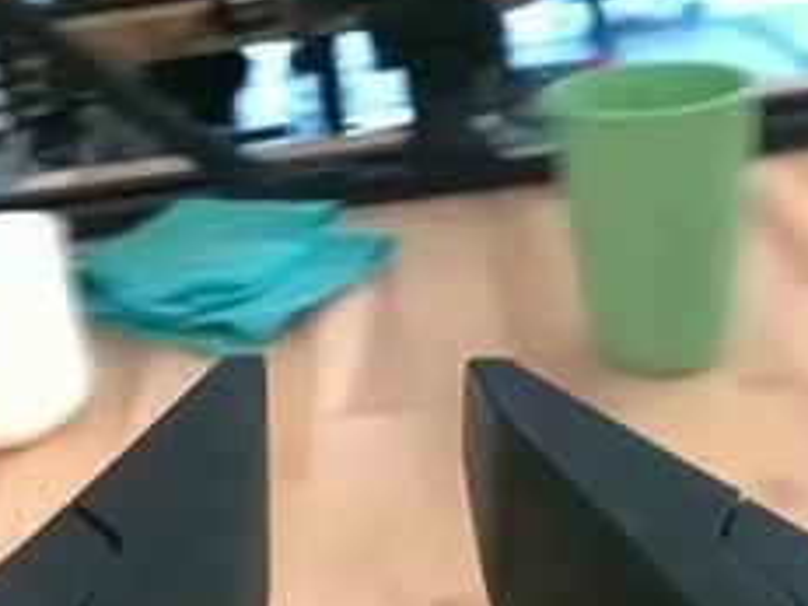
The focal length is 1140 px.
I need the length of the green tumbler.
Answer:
about 138 mm
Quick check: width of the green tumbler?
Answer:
about 68 mm
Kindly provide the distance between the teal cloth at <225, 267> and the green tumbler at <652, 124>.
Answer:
about 289 mm
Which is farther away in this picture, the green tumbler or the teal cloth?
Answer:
the teal cloth
